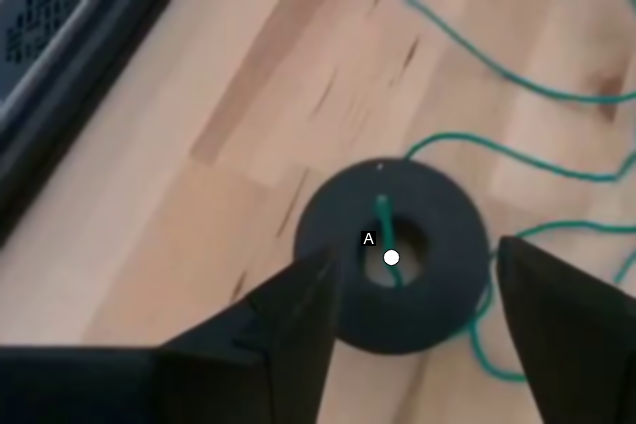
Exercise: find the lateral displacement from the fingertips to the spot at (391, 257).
0.8 cm to the left
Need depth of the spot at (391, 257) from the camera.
15.7 cm
